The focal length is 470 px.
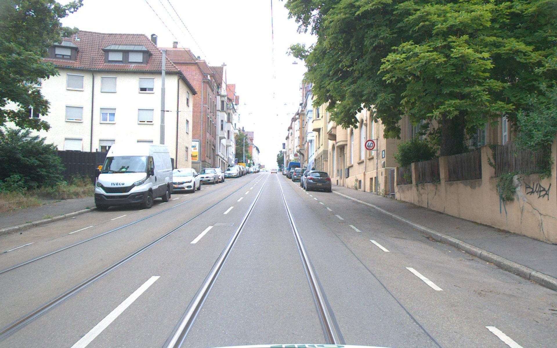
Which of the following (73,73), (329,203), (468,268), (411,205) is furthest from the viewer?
(73,73)

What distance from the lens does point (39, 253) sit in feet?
27.2

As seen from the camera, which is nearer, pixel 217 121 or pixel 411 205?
pixel 411 205

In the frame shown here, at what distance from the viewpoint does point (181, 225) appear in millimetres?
12678

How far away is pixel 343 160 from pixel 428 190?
2129 cm

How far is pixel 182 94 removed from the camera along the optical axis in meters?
46.4

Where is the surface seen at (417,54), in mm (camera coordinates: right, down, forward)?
(3561, -2944, 12403)

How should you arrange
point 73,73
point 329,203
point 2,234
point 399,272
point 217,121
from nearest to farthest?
1. point 399,272
2. point 2,234
3. point 329,203
4. point 73,73
5. point 217,121

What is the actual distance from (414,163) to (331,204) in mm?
4020

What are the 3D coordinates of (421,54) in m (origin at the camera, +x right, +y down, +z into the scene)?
(3.31, -2.68, 11.22)

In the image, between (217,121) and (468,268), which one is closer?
(468,268)

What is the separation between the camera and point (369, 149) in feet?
85.5

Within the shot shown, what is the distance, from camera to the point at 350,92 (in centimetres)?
1468

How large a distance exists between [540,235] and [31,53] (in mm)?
14674

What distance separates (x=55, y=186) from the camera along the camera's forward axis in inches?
863

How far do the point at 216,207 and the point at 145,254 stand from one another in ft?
32.8

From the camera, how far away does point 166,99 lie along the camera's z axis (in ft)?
144

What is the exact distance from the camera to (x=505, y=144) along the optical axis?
1209cm

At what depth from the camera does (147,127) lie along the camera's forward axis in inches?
1725

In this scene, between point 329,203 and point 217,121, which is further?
point 217,121

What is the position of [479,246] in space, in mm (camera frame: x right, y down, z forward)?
(4147, 1527, 9898)

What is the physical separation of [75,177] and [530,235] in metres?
20.6

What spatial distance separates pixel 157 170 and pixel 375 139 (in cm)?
1314
